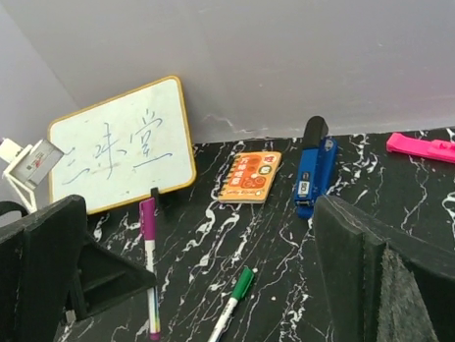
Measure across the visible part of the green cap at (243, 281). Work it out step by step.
Physical span ≈ 4.0 cm
Edge pixels: (235, 299), (250, 269)
Span in pixels = √((250 − 235)² + (299 − 269)²) = 34 px
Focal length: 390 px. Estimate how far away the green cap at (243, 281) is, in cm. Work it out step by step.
Depth = focal length × physical span ÷ span in pixels = 390 × 4.0 ÷ 34 = 45.9 cm
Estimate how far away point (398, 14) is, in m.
0.475
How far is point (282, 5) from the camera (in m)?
0.531
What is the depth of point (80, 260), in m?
0.336
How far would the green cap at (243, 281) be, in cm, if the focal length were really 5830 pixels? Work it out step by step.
Depth = focal length × physical span ÷ span in pixels = 5830 × 4.0 ÷ 34 = 685.9 cm
